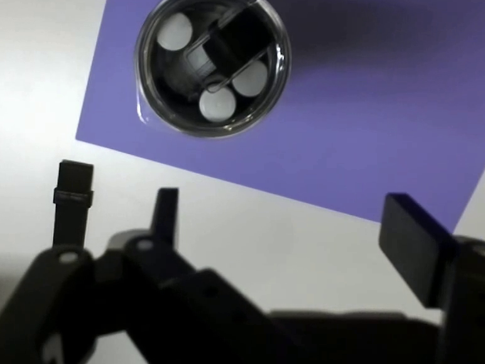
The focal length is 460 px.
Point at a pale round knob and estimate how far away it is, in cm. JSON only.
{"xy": [174, 34], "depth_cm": 25.1}
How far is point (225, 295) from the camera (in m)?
0.093
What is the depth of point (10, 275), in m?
0.400
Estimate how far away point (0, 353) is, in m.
0.082
